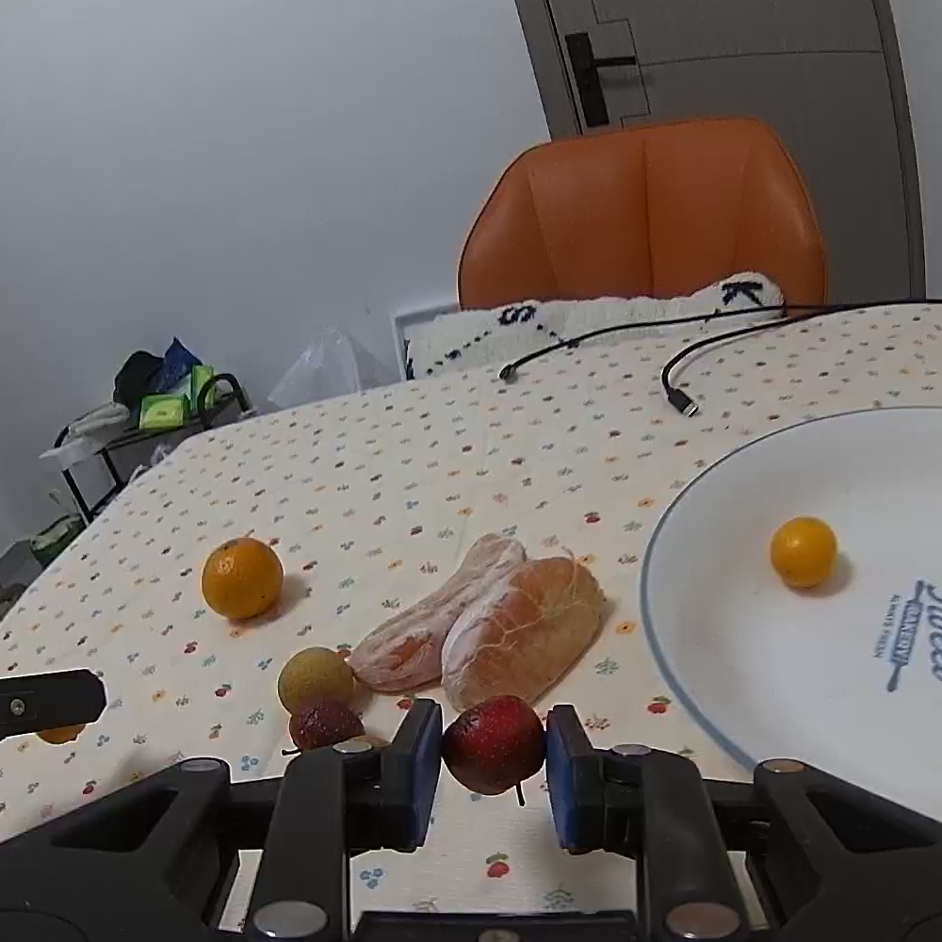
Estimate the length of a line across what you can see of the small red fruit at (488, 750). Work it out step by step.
Actual span ≈ 1.9 cm
Edge pixels: (452, 774), (539, 719)
Apparent span = √((539 − 452)² + (774 − 719)²) = 103 px
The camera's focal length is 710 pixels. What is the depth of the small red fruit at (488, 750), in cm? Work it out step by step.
Distance = focal length × actual span / apparent span = 710 × 1.9 / 103 = 13.1 cm
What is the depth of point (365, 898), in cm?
18.1
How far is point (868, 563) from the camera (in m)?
0.234
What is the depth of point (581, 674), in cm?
23.7
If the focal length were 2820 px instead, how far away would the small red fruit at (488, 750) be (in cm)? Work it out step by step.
Distance = focal length × actual span / apparent span = 2820 × 1.9 / 103 = 52.0 cm
